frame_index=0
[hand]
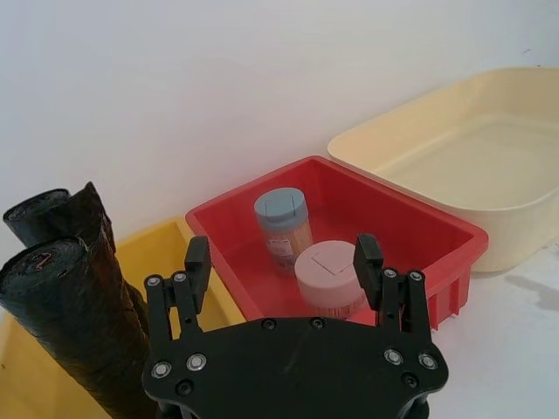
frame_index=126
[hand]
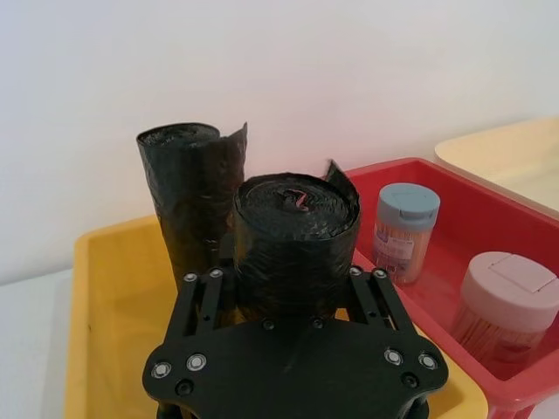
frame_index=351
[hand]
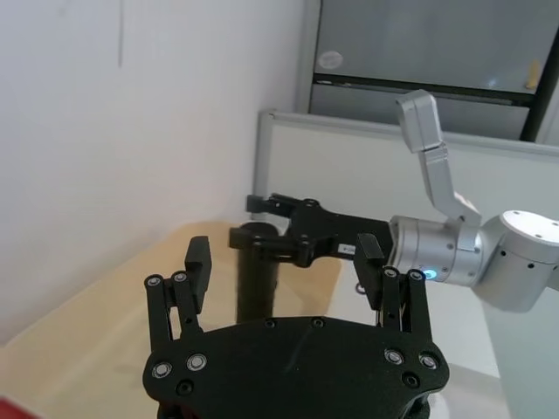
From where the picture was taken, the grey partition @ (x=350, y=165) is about 77.0 centimeters away.
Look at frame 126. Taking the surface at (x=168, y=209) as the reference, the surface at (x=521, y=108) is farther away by 33.3 centimeters.
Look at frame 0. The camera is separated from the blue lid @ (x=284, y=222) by 31.9 centimeters.
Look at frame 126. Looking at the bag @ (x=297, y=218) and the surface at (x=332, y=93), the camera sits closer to the bag @ (x=297, y=218).
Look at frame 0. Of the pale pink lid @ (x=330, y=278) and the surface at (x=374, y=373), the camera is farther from the pale pink lid @ (x=330, y=278).
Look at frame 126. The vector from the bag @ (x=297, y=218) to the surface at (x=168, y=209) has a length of 11.1 centimeters.
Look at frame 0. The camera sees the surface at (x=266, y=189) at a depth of 41.4 centimeters.
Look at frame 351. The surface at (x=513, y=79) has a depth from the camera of 89.1 centimeters.
